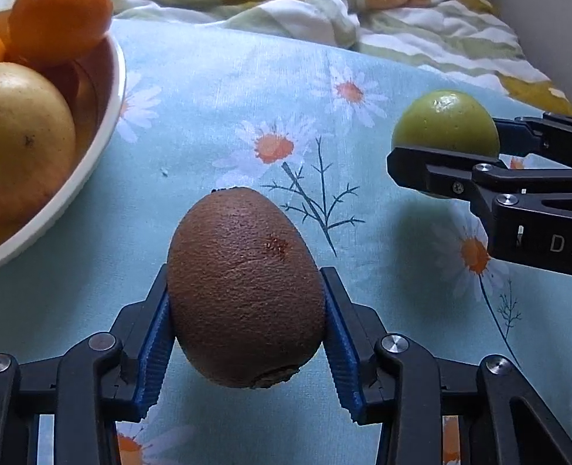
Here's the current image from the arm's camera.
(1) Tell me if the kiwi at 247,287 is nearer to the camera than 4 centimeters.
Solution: No
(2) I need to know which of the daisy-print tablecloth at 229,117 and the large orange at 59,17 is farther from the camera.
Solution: The daisy-print tablecloth
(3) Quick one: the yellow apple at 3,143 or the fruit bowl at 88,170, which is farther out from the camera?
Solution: The fruit bowl
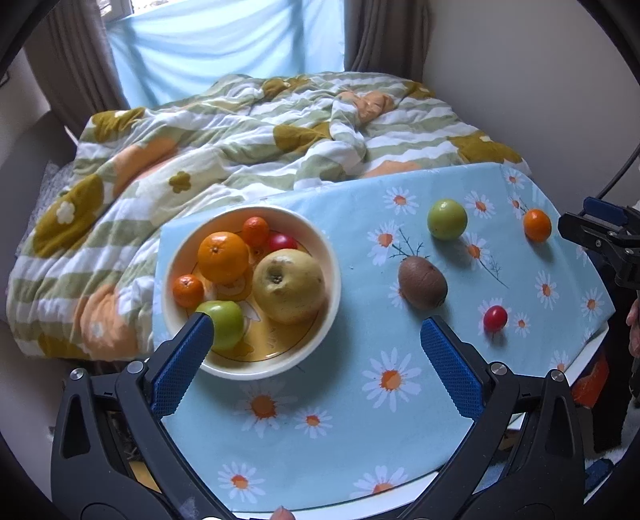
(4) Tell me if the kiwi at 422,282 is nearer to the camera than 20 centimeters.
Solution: No
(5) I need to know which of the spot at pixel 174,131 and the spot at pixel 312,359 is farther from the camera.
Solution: The spot at pixel 174,131
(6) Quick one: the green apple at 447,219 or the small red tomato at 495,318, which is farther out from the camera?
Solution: The green apple
